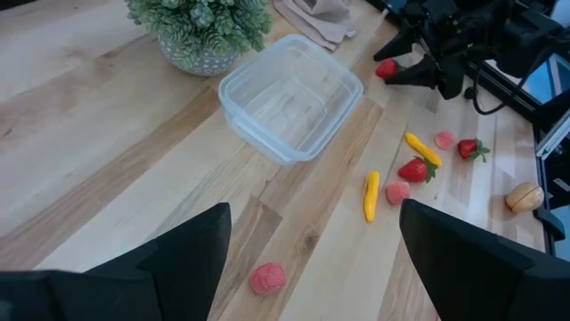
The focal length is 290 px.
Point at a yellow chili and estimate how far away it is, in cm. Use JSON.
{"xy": [371, 195], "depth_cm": 34.5}
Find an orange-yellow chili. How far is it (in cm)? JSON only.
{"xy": [423, 149], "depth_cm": 43.0}
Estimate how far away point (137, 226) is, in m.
0.243
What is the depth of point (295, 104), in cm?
38.5
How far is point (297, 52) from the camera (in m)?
0.394
